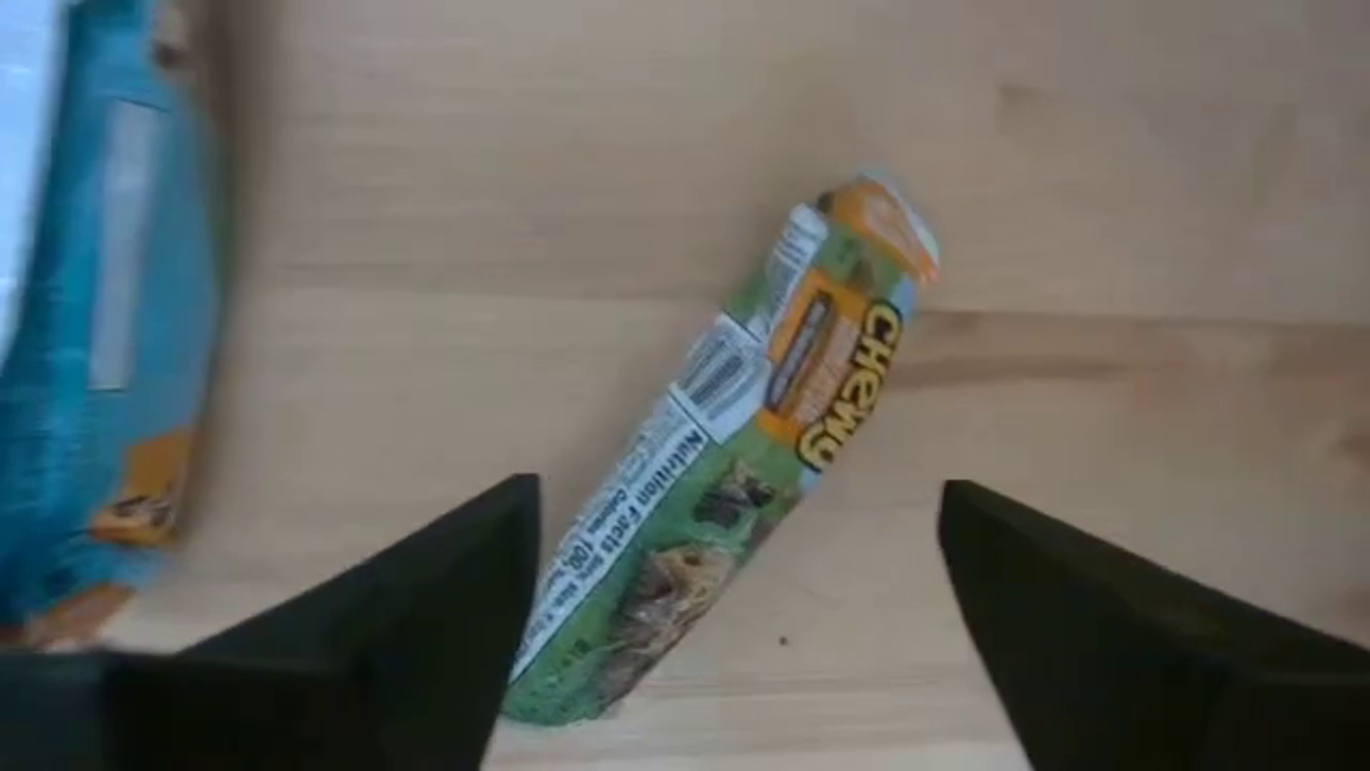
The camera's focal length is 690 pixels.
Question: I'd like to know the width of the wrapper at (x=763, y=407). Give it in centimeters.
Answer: 3.4 centimeters

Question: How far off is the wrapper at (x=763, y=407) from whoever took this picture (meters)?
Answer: Roughly 0.133 meters.

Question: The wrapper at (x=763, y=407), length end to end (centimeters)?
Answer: around 13.4 centimeters

